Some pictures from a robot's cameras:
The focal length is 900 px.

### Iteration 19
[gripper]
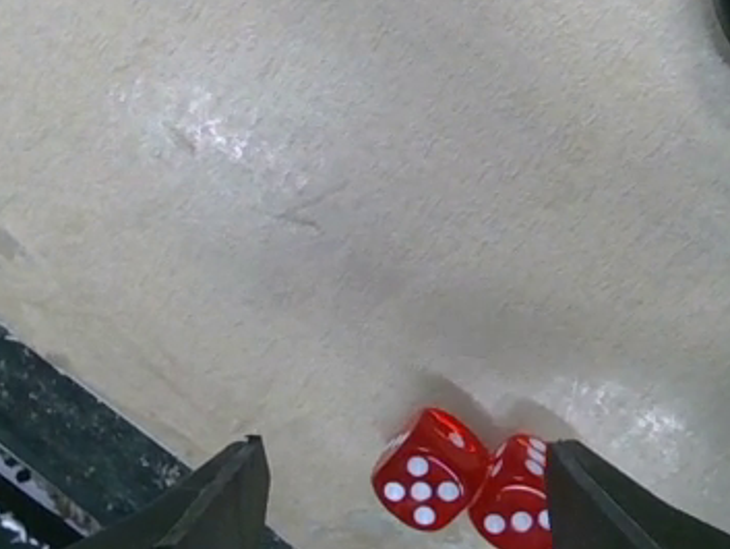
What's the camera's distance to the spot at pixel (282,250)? 188 millimeters
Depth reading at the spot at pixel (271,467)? 204 millimeters
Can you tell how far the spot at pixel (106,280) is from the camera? 201 millimeters
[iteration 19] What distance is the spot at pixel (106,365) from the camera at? 208 millimeters

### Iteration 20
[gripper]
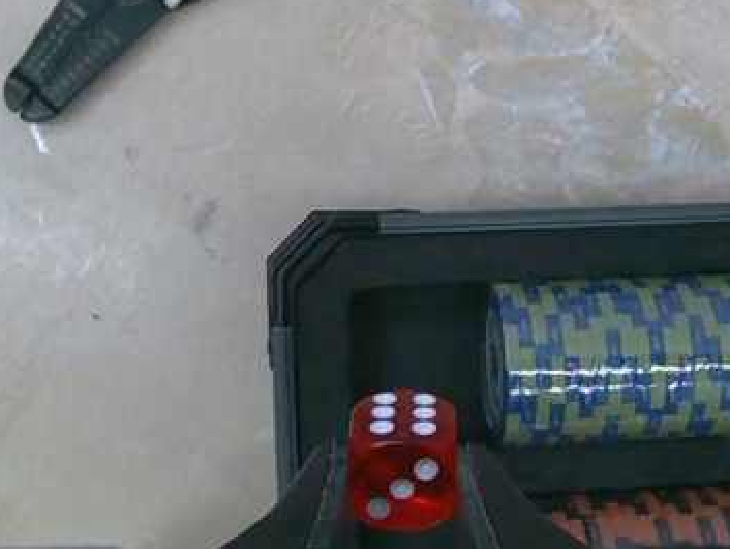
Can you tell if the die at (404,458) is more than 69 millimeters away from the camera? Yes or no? yes
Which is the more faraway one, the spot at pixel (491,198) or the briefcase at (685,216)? the spot at pixel (491,198)
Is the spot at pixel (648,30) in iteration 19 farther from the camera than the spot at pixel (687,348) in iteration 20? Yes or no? no
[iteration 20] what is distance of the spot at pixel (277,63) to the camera 265 millimeters

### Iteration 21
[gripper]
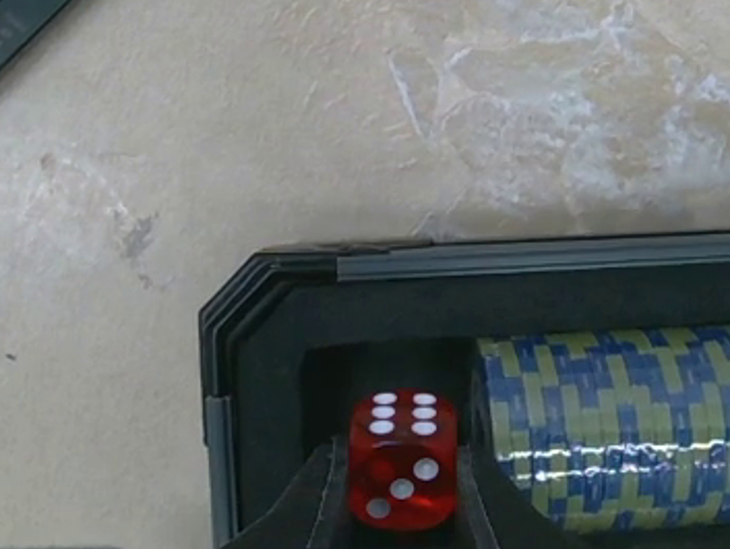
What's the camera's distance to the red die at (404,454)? 142 millimeters
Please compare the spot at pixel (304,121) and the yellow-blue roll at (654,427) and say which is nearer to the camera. the yellow-blue roll at (654,427)

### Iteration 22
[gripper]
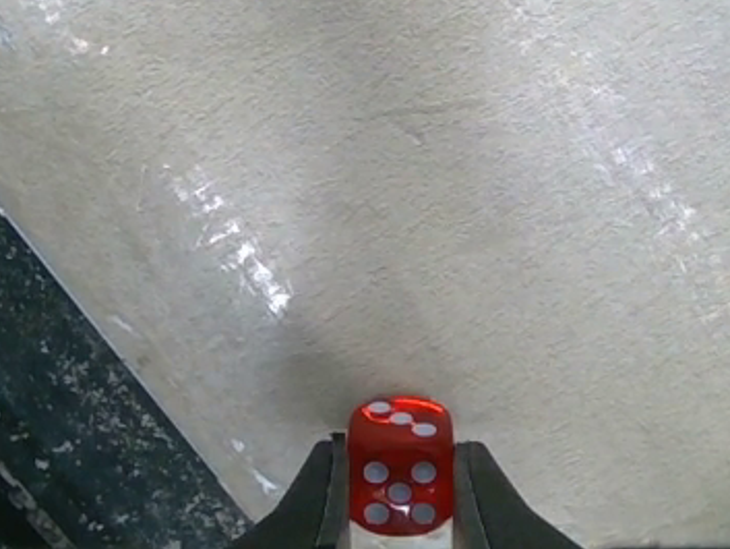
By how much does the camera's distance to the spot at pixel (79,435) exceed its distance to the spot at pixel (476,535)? 84 millimeters
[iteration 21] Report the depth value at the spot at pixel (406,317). 175 millimeters
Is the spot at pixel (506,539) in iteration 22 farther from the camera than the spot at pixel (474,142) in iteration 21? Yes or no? no
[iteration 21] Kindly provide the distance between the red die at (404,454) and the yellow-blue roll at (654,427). 49 millimeters
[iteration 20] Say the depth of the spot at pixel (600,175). 267 millimeters
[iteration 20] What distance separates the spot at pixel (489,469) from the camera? 122 millimeters
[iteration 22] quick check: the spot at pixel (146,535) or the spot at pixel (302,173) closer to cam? the spot at pixel (302,173)
